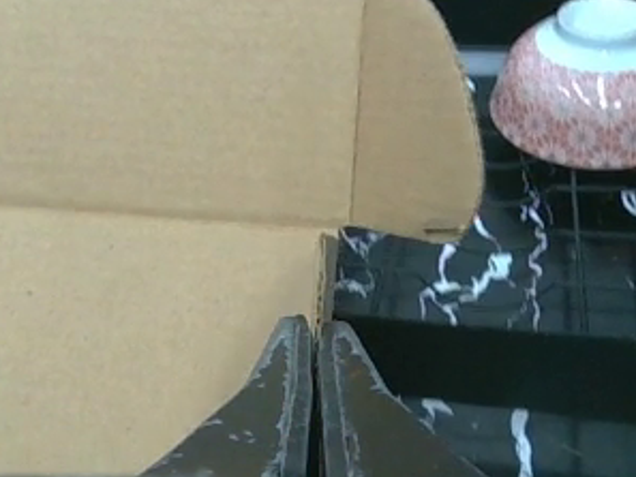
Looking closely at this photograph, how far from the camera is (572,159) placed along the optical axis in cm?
43.8

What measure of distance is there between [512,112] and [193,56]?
0.987 feet

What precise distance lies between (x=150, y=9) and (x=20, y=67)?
0.034 meters

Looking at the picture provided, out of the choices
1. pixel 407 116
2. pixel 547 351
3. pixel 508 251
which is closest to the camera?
pixel 407 116

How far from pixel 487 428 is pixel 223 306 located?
194 mm

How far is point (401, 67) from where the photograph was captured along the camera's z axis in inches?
7.07

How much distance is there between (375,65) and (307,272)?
1.96 inches

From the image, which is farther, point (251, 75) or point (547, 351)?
point (547, 351)

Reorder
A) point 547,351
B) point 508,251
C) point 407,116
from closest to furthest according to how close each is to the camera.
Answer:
point 407,116 < point 547,351 < point 508,251

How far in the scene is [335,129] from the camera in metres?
0.186

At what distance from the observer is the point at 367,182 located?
0.618 ft

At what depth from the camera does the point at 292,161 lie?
191mm

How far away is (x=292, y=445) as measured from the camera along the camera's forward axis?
0.296 feet

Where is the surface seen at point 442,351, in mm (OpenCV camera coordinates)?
(47, 43, 316)

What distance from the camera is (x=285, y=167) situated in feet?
0.627

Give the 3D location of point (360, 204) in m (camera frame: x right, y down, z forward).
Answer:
(0.010, -0.008, 0.190)

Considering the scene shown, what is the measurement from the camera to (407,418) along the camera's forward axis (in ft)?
0.324

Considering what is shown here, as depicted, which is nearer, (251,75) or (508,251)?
(251,75)

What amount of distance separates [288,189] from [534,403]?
17.8 centimetres

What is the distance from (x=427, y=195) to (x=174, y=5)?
70 millimetres

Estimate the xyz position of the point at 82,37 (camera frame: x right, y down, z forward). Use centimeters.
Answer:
(-5.3, -4.5, 18.8)

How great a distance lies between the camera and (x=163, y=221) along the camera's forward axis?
20.1cm
